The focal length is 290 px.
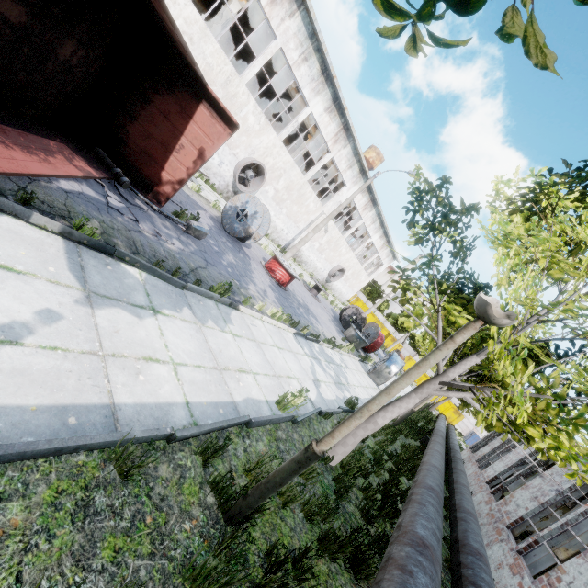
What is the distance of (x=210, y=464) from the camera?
11.2ft

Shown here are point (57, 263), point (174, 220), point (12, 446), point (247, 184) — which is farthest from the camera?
point (247, 184)

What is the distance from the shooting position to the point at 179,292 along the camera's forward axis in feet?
18.9

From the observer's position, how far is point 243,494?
309cm

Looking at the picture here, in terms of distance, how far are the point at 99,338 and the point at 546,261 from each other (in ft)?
20.7

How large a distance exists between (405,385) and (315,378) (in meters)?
6.56

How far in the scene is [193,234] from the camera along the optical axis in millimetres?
8812

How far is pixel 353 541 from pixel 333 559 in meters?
0.47

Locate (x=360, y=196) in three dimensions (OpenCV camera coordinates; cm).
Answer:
(617, -906, 2722)

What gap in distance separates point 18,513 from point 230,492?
1.76 metres

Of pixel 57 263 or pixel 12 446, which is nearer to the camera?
pixel 12 446

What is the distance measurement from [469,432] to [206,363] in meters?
57.8

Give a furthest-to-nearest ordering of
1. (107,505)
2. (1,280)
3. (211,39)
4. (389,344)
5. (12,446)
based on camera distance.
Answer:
(389,344)
(211,39)
(1,280)
(107,505)
(12,446)

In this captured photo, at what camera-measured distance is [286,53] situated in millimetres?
15586

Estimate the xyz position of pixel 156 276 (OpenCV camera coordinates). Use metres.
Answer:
(-2.54, -0.33, 5.43)

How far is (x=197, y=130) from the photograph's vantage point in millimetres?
7457

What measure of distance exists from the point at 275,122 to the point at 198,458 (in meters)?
37.8

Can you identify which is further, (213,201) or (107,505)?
(213,201)

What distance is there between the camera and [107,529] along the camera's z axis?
2211 mm

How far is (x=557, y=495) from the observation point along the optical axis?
1002 cm

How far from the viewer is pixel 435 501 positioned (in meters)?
4.88

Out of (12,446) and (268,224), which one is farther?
(268,224)

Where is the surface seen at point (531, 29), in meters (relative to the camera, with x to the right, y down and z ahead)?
(0.78, -0.87, 0.97)
